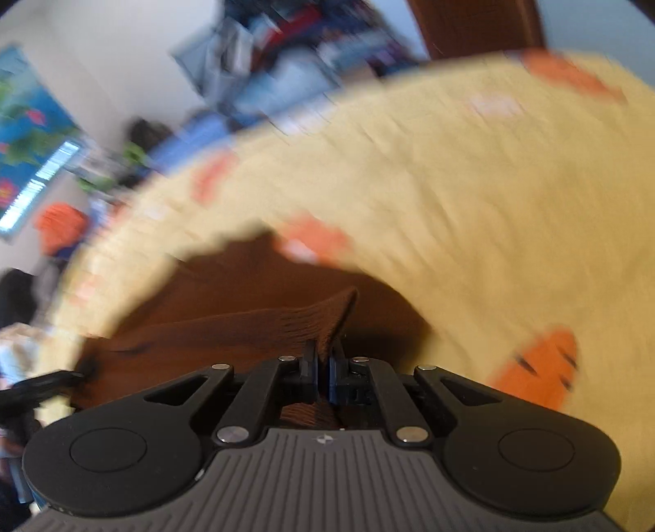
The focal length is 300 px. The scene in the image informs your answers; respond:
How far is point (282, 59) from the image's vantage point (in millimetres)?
1459

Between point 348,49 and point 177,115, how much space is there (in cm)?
177.3

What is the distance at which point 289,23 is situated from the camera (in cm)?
125.7

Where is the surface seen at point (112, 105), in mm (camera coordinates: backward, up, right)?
(-2115, 1666, -2081)

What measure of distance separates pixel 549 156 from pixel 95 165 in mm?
2743

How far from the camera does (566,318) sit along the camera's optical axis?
0.126 meters

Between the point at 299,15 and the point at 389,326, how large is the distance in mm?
1812

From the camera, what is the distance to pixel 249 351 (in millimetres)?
186

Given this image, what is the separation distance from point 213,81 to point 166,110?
123.5 cm

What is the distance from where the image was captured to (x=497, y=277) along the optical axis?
0.534 feet

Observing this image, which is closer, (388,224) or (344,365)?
(344,365)

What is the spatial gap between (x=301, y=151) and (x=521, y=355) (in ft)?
1.148

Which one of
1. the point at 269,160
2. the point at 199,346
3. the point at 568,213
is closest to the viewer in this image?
the point at 568,213

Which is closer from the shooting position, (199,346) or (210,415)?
(210,415)

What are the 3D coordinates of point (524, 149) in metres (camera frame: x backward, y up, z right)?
(-0.206, 0.108, 0.173)

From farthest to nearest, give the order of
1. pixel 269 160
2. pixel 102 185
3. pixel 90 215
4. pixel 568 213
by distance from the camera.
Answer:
pixel 102 185, pixel 90 215, pixel 269 160, pixel 568 213

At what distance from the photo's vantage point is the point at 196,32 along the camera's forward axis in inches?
65.49

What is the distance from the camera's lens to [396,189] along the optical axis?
250mm

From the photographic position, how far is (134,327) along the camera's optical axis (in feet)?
1.060

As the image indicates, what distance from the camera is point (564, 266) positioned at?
14.2cm

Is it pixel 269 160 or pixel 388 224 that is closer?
pixel 388 224

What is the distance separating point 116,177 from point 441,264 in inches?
101.63

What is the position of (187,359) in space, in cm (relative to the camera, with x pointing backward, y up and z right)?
(-21.7, -6.7, -10.7)
